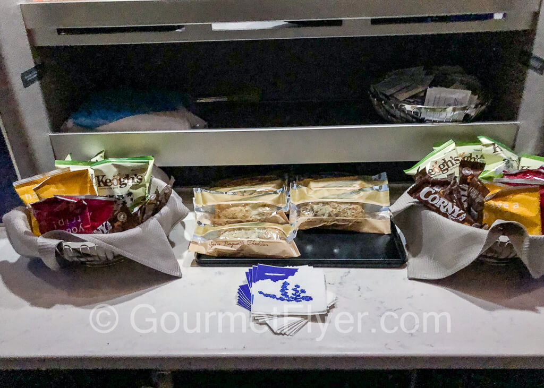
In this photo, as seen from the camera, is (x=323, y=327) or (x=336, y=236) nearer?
(x=323, y=327)

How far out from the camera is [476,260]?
0.73m

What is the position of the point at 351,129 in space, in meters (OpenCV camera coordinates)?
(0.15, -0.12, 0.79)

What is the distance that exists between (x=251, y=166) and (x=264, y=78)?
22 centimetres

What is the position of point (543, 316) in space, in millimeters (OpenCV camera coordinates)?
(411, 185, 626)

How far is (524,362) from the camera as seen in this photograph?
0.58m

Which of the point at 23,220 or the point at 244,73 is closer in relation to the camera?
the point at 23,220

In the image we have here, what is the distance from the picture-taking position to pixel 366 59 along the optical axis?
1017 millimetres

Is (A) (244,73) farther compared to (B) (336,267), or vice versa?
(A) (244,73)

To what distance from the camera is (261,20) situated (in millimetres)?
727

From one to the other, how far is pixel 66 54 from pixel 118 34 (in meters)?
0.22

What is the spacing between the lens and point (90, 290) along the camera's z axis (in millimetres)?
710

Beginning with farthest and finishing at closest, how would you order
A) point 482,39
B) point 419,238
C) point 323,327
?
point 482,39 > point 419,238 > point 323,327

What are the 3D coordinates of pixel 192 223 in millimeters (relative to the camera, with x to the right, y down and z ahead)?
(-170, 63, 888)

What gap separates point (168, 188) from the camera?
0.75m

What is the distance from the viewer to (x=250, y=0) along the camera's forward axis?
2.34ft

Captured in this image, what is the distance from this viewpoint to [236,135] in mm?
805

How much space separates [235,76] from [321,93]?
222 mm

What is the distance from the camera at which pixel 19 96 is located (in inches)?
30.0

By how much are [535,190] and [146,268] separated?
673 mm

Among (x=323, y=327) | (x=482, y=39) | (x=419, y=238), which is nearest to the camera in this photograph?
(x=323, y=327)

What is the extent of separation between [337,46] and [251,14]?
0.35 m

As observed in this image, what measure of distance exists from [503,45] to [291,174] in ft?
1.68
